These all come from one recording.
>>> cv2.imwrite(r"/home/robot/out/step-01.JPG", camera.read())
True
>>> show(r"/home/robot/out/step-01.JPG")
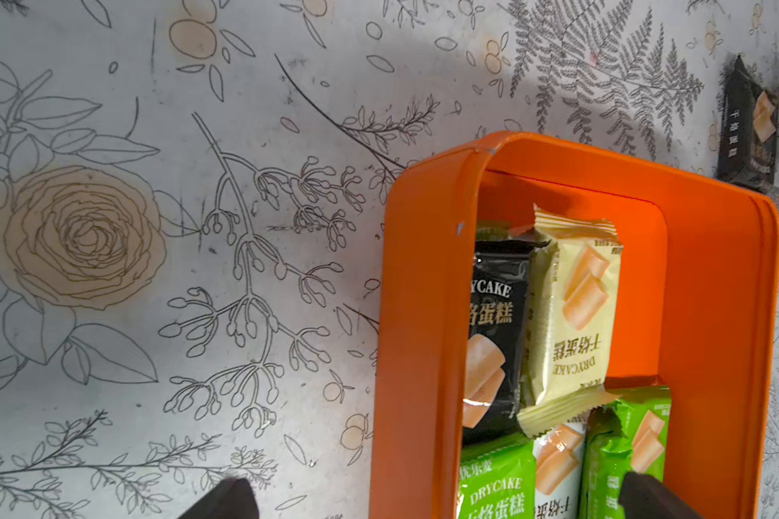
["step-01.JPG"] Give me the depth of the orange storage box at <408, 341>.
about 0.135 m

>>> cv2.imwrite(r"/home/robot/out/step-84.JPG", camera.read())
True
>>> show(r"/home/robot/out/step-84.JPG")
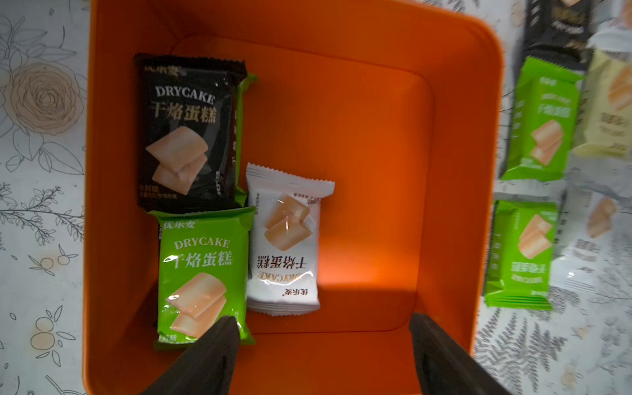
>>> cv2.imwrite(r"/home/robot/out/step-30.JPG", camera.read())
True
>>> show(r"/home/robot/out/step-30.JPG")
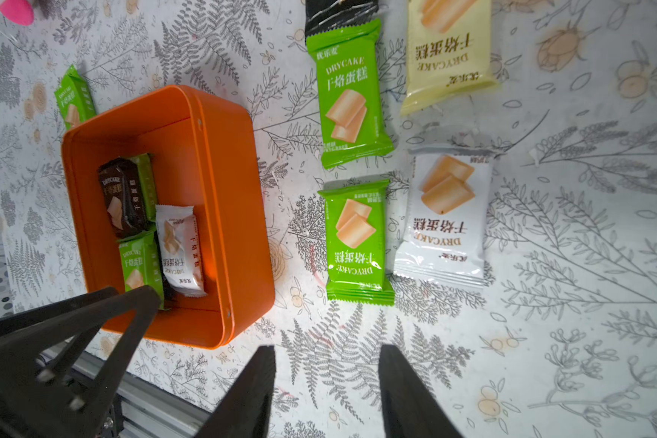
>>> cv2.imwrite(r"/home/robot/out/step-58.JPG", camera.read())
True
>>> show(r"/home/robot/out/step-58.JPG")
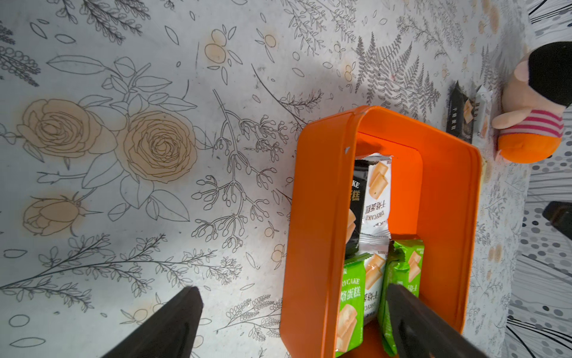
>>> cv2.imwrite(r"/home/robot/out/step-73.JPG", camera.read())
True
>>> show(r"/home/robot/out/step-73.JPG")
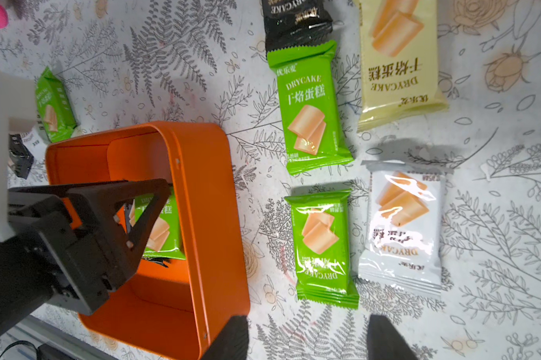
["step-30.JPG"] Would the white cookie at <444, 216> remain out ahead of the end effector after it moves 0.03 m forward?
yes

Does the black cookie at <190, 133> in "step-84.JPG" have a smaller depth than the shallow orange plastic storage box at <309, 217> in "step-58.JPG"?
yes

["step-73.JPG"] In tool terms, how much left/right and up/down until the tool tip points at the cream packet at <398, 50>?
right by 0.052 m, up by 0.082 m

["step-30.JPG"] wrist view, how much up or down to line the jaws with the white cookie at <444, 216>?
up by 0.018 m

